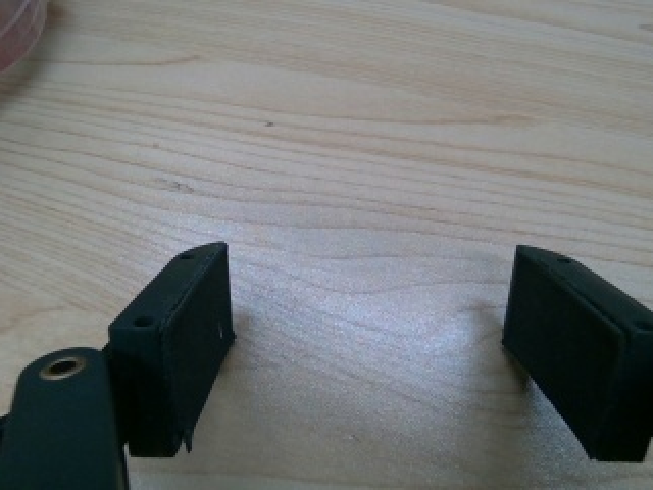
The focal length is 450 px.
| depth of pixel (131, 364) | 6 centimeters |
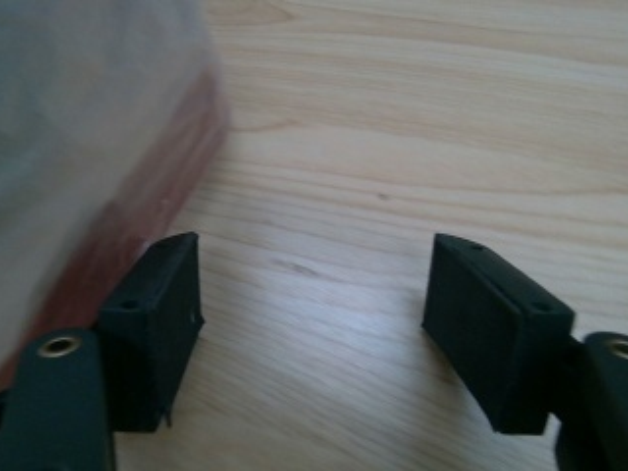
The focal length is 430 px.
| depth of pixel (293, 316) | 11 centimeters |
